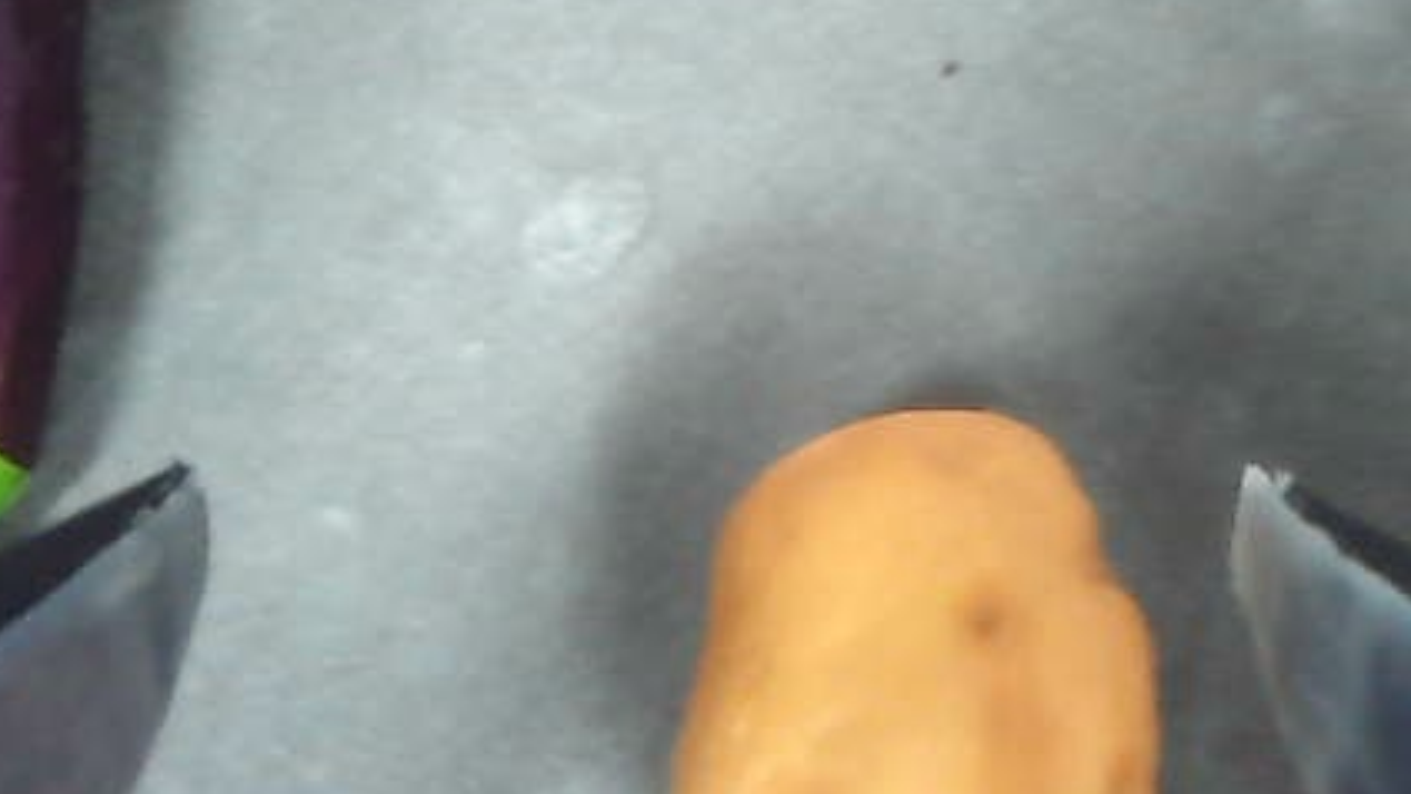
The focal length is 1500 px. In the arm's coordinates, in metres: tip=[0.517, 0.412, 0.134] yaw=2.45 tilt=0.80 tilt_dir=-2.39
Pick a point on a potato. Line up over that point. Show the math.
Potato: pixel (915, 705)
Spot straight below the gripper: (645, 669)
Offset right in the picture ≈ 0.030 m
Offset up in the picture ≈ -0.010 m
Picture right, in the arm's axes = (cos(yaw), sin(yaw)) = (cos(2.45), sin(2.45)) = (-0.770, 0.638)
Picture up, in the arm's axes = (-sin(yaw), cos(yaw)) = (-0.638, -0.770)
Move = offset right × picture right + offset up × picture up = 0.030 × (-0.770, 0.638) + (-0.010) × (-0.638, -0.770) = (-0.017, 0.027) m
Target = tip + move = (0.517, 0.412) + (-0.017, 0.027) = (0.500, 0.439) m
Distance to move = √((-0.017)² + 0.027²) = 0.032 m
Lined up before moving (within 0.02 m)? 0.032 ≥ 0.02, so no
